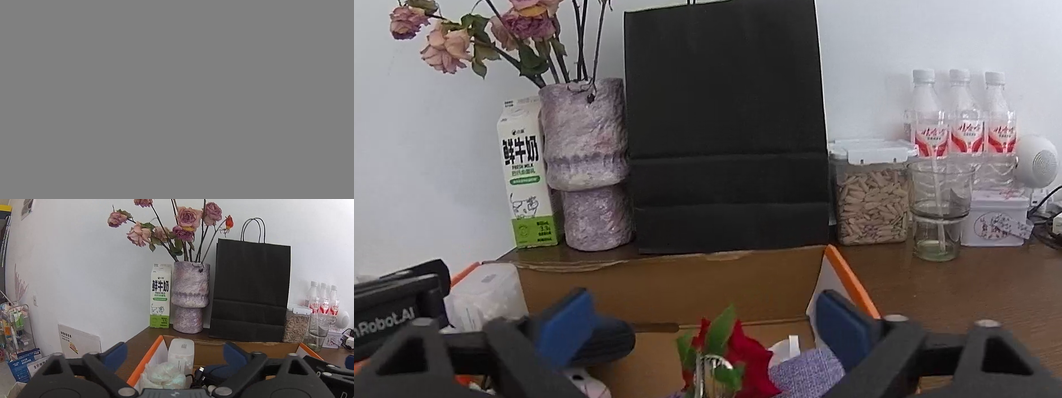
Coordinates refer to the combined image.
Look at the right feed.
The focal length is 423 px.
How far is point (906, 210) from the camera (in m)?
0.50
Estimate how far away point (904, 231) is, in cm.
51.2
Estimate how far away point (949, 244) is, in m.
0.45
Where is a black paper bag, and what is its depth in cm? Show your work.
Pixel: (726, 126)
Opposite edges: (626, 99), (821, 89)
Size in pixels = √((821 − 626)² + (99 − 89)²) = 195 px
Real size ≈ 24.9 cm
Depth = focal length × real size ÷ size in pixels = 423 × 24.9 ÷ 195 = 54.0 cm
